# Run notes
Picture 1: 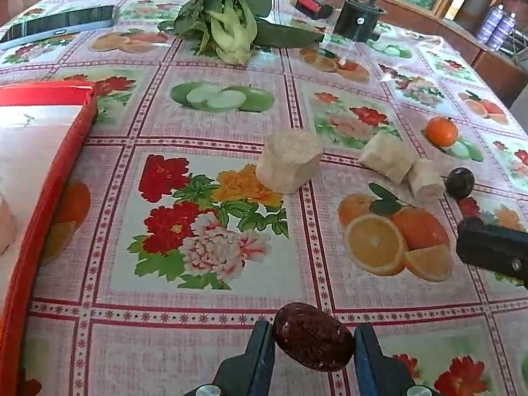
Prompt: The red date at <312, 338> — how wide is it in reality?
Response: Probably around 2.1cm.

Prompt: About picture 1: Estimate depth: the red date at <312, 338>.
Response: 11.2cm from the camera.

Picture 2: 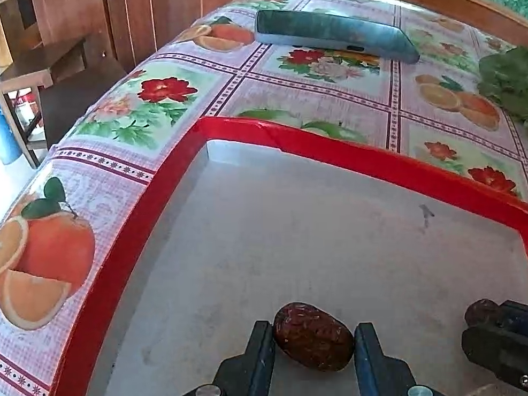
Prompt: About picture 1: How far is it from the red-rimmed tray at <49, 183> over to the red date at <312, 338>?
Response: Somewhere around 14.5cm.

